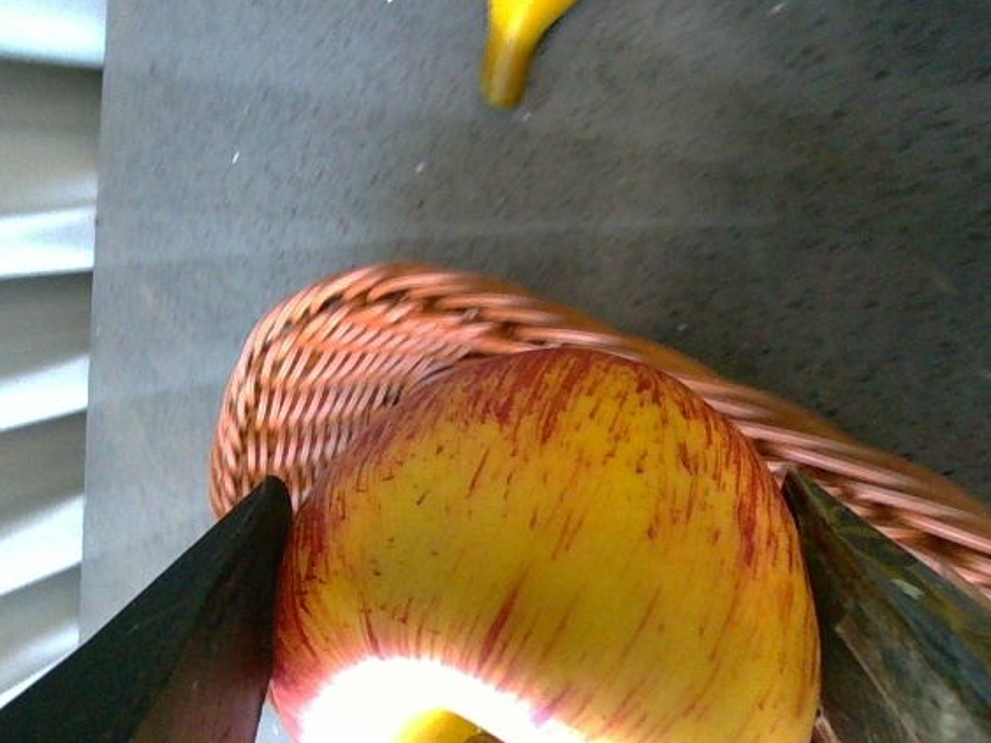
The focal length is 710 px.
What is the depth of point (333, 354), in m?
0.254
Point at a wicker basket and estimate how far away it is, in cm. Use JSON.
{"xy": [330, 386], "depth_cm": 27.2}
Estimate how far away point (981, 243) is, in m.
0.166
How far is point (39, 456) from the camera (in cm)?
55.6
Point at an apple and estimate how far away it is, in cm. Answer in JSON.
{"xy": [544, 569], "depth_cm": 7.0}
